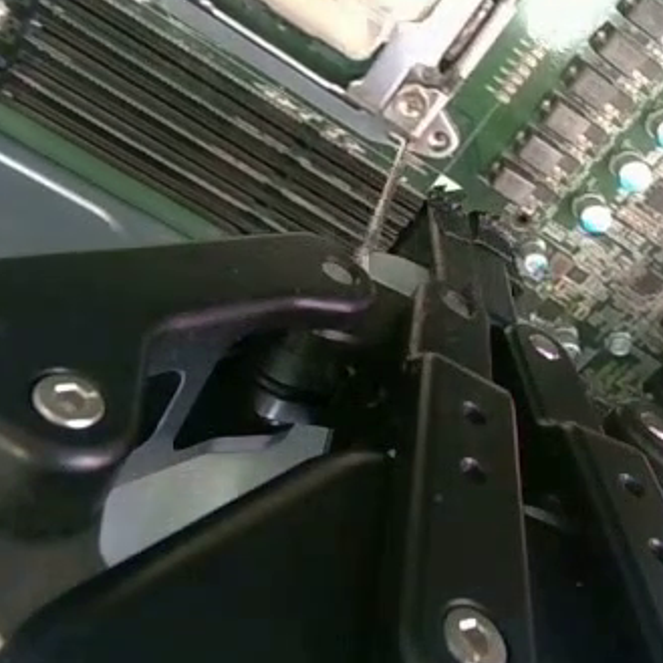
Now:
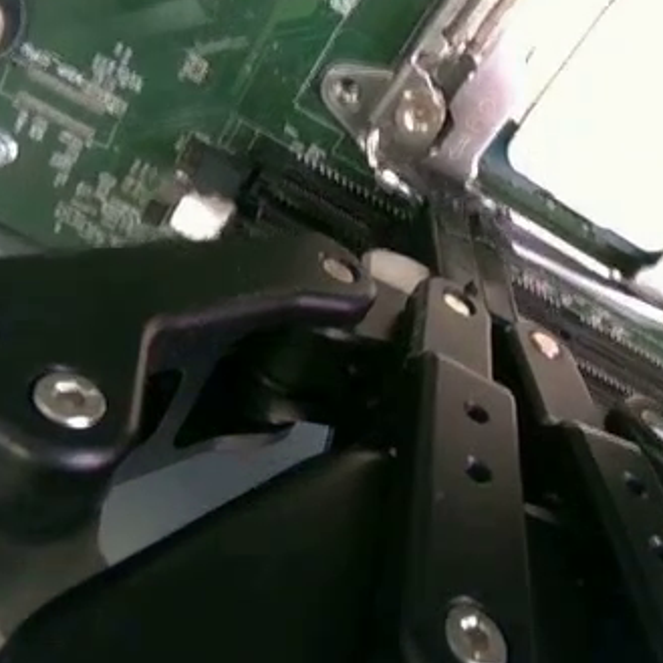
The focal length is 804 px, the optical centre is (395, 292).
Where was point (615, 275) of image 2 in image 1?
[335, 87]
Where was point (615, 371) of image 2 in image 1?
[359, 186]
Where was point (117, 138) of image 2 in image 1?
out of view
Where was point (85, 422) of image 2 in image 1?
on the gripper
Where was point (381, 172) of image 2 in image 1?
out of view
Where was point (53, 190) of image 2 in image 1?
out of view
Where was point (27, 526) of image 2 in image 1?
on the gripper
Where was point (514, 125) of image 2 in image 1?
out of view
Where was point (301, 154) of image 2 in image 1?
out of view
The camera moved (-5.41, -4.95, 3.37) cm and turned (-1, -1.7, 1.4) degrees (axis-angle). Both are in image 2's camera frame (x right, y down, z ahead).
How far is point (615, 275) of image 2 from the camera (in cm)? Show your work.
In image 1: (335, 87)
Lens distortion: small
Corrected for the turn = (335, 87) rotated by (1, 1.7, -1.4) degrees = (354, 74)
Shift in x = 354 - 615 = -261 px
Pixels from centre = 354 - 395 = -41 px
Depth = (focal length · move right - pixels from centre · move ahead) / shift = (804 · (-5.41) - (-41) · 3.37) / (-261) = (-4349.64 - (-138.17)) / (-261) = -4211.47 / (-261) = 16.1 cm
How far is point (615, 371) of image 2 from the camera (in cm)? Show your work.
In image 1: (359, 186)
Lens distortion: small
Corrected for the turn = (359, 186) rotated by (1, 1.7, -1.4) degrees = (380, 172)
Shift in x = 380 - 615 = -235 px
Pixels from centre = 380 - 395 = -15 px
Depth = (focal length · move right - pixels from centre · move ahead) / shift = (804 · (-5.41) - (-15) · 3.37) / (-235) = (-4349.64 - (-50.55)) / (-235) = -4299.09 / (-235) = 18.3 cm
